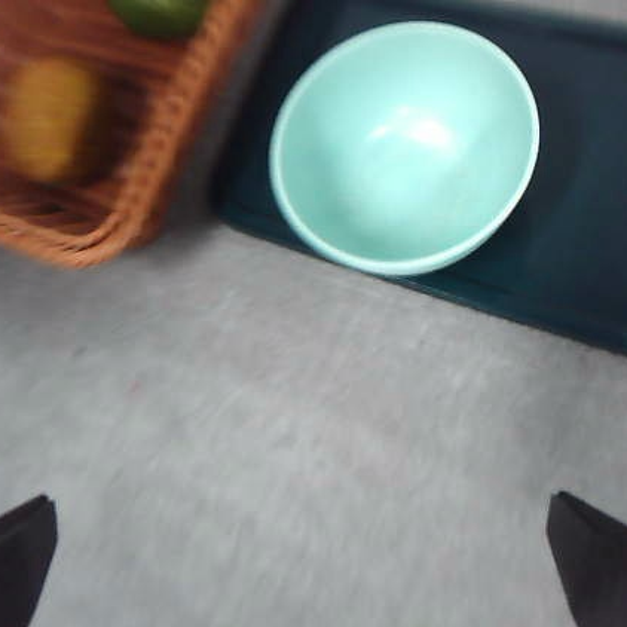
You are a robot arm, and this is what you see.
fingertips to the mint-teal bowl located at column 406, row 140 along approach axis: 10.5 inches
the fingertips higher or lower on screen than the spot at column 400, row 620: higher
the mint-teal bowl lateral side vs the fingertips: right
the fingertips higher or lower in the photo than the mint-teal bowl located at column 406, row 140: lower
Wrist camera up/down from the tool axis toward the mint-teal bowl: up
